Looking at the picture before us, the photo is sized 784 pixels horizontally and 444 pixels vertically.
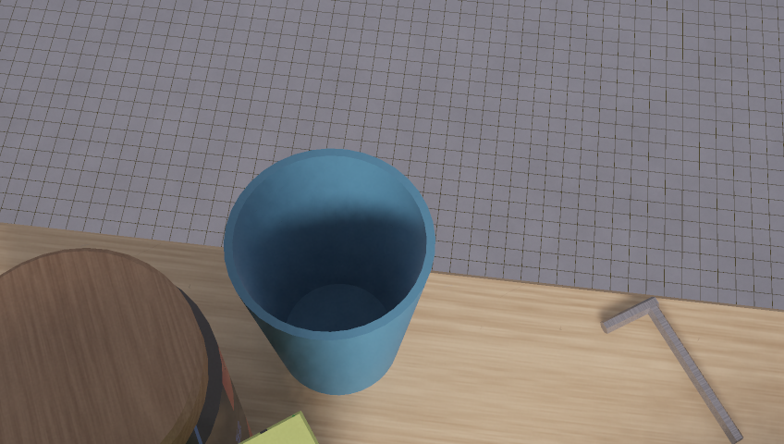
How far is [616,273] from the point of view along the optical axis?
1384 mm

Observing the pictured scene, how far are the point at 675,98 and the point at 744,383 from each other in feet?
3.581

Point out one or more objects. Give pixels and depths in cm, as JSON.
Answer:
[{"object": "hex key", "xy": [680, 356], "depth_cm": 45.9}]

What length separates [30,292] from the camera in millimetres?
329

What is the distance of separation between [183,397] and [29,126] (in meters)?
1.241

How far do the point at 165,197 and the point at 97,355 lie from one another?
1.125m

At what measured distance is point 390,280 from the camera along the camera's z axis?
0.446 meters

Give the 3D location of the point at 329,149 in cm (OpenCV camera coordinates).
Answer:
(-2.2, -2.6, 39.6)

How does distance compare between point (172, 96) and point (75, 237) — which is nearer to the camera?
point (75, 237)

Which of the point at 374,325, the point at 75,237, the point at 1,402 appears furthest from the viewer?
the point at 75,237

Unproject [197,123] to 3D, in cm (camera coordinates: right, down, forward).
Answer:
(-25.8, -13.1, 147.4)

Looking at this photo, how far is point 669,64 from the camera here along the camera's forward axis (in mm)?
1523

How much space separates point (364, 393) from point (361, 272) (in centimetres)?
5.0

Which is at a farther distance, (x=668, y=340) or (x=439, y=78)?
(x=439, y=78)

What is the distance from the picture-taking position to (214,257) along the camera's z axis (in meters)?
0.481

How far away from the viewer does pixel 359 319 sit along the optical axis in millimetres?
465

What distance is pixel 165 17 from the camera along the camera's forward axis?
5.082ft

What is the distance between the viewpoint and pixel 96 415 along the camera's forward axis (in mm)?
313
